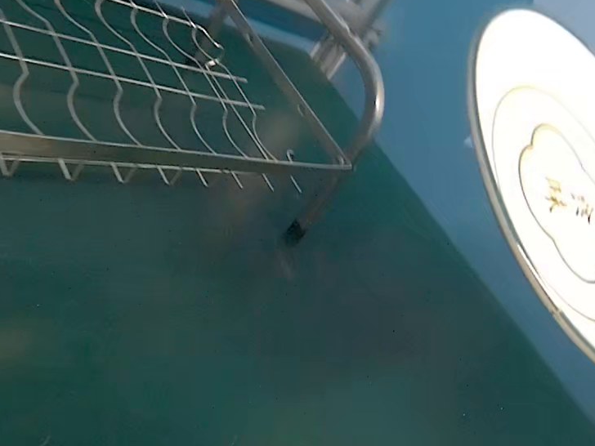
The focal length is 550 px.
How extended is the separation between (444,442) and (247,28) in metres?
0.389

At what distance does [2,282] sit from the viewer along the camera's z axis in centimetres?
29.2

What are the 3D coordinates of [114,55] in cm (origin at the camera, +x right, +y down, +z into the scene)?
(-16.2, -13.4, 49.5)

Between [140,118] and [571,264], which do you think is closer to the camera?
[571,264]

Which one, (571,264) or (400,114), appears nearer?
(571,264)

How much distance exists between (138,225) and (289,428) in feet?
0.539

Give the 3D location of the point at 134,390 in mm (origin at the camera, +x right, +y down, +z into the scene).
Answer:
(-90, 88, 296)

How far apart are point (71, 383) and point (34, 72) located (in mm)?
242

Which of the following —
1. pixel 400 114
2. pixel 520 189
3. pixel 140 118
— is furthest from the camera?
pixel 400 114

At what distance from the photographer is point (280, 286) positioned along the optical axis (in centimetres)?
42.9

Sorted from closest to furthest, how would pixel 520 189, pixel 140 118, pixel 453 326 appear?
1. pixel 520 189
2. pixel 140 118
3. pixel 453 326

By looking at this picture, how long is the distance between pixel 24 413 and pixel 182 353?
0.098 meters

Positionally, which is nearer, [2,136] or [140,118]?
[2,136]

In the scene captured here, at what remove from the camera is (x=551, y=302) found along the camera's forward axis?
0.239 m

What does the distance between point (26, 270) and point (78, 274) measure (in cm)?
2.9

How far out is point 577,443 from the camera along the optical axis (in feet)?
1.811

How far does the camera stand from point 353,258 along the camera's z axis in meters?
0.520

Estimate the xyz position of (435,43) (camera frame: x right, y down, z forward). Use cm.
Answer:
(19.3, -23.0, 80.3)

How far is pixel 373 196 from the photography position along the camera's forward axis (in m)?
0.640

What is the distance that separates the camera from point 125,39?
20.58 inches

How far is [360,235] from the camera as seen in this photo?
21.92 inches

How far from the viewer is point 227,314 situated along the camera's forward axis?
377 mm

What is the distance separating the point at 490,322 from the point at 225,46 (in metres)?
0.420
